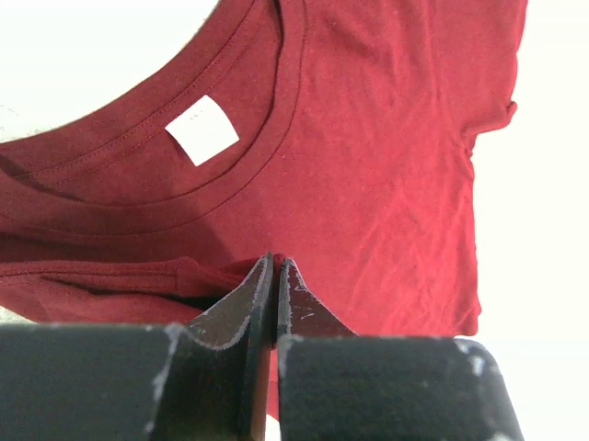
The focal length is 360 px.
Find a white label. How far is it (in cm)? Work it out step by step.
Position in the image: (203, 129)
Endpoints: (186, 110), (220, 152)
Size in the image = √((220 - 186)² + (152 - 110)²) = 54 px
Real size ≈ 3.1 cm
Distance from the camera = focal length · real size / size in the image = 360 · 3.1 / 54 = 20.7 cm
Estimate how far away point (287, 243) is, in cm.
29.3
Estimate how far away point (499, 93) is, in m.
0.407
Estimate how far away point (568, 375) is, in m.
0.758
